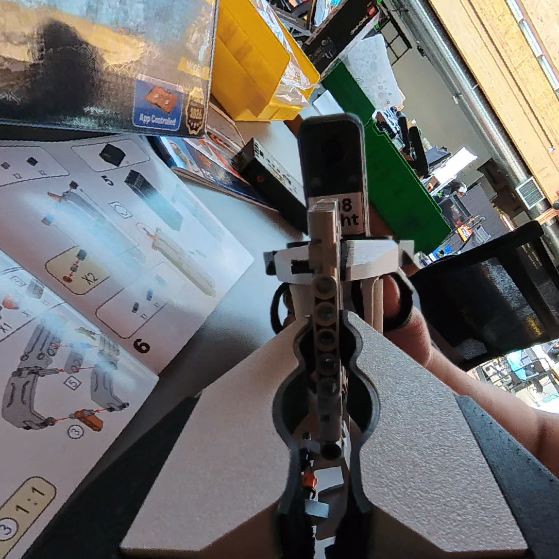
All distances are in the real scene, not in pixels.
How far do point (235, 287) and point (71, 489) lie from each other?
197mm

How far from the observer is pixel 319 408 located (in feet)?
0.413

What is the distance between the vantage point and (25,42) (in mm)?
200

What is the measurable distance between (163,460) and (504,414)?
0.404 meters

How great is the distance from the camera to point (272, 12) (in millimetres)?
697

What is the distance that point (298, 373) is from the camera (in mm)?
101

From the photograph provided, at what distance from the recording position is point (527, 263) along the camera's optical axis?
3.311ft

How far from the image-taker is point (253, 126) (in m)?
0.645

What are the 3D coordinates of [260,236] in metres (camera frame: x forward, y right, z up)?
(0.412, -0.013, 0.035)

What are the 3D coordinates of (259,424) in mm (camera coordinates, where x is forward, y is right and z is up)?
(85, -4, -31)

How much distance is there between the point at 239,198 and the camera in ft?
1.421

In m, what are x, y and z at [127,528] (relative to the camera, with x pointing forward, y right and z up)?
(0.065, -0.024, -0.041)

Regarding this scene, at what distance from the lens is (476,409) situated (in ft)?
0.270

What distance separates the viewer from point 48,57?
211 millimetres
